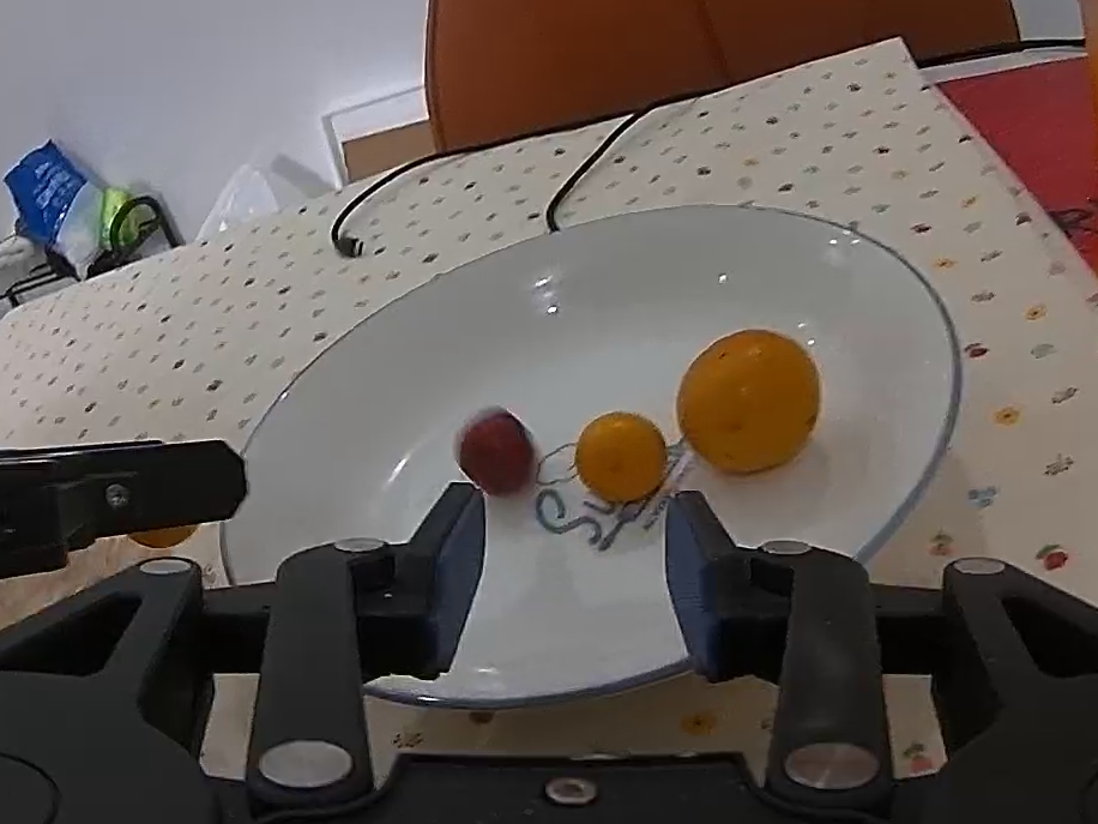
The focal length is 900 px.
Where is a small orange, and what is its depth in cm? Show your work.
Position in the image: (620, 453)
Endpoints: (574, 458), (668, 458)
Size in the image = 668 - 574 = 94 px
Physical size ≈ 2.5 cm
Depth = focal length · physical size / size in the image = 900 · 2.5 / 94 = 23.9 cm
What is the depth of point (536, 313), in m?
0.32
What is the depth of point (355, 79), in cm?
179.7
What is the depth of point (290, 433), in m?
0.27
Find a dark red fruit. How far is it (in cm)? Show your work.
Position in the image: (493, 447)
Endpoints: (467, 422), (529, 484)
Size in the image = √((529 - 467)² + (484 - 422)²) = 88 px
Physical size ≈ 2.6 cm
Depth = focal length · physical size / size in the image = 900 · 2.6 / 88 = 26.6 cm
